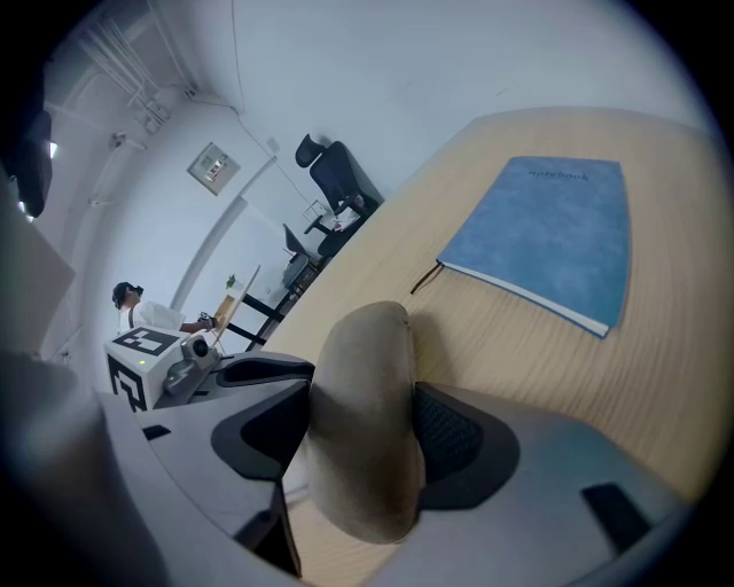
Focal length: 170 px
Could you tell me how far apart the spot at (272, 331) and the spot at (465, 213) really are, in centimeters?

243.9

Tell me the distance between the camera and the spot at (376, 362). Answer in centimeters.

9.0

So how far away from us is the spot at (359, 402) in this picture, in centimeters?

7.5

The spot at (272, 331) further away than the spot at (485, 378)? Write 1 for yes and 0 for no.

1

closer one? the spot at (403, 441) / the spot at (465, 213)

spot at (403, 441)

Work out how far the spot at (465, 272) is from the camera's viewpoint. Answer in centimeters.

14.2

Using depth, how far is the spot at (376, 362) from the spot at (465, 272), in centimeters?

11.4

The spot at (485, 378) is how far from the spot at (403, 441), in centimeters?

6.8

